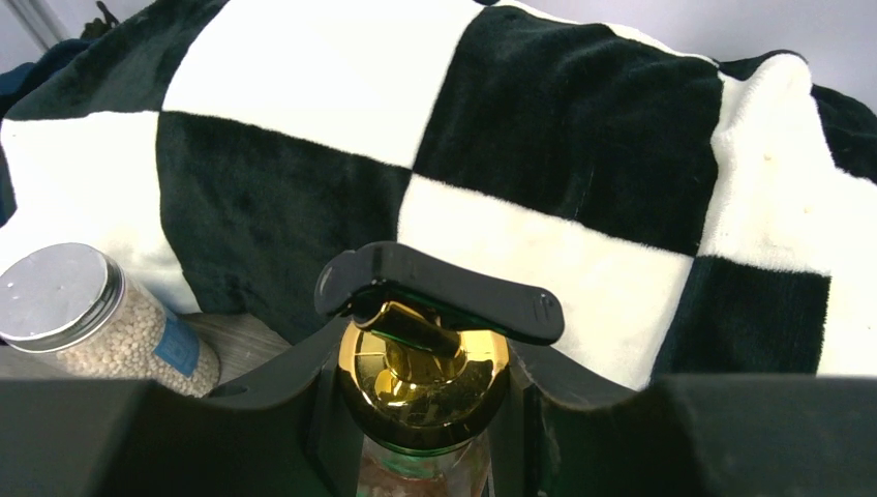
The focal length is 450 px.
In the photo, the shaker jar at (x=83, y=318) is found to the left of the gripper.
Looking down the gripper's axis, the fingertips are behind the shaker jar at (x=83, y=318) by 34 mm.
